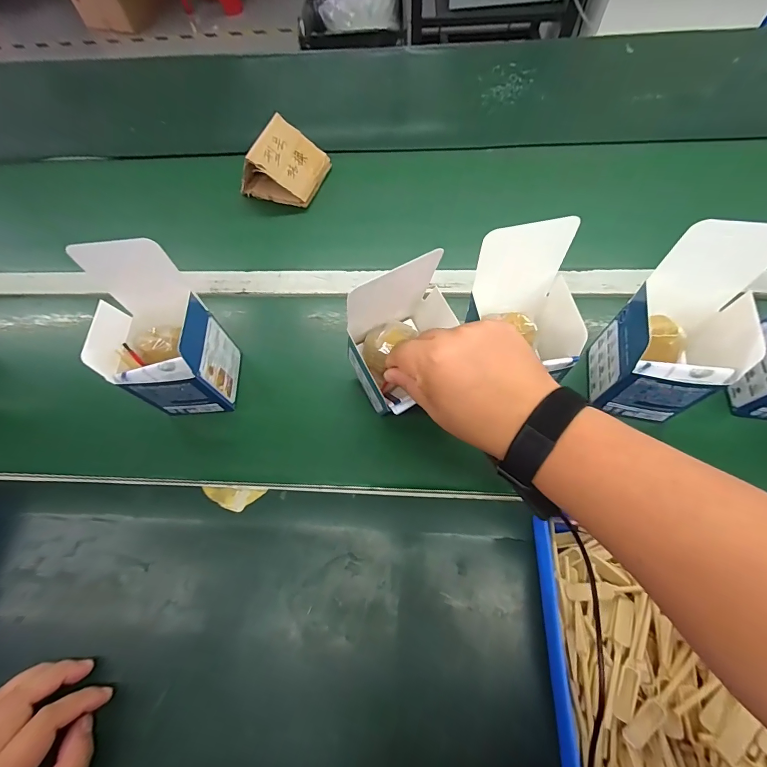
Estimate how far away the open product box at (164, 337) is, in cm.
37.2
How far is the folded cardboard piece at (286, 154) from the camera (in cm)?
55.5
